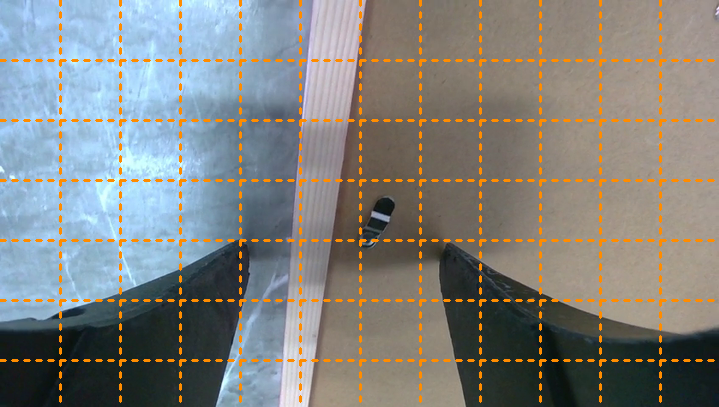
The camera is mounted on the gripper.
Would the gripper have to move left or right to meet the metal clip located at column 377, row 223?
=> right
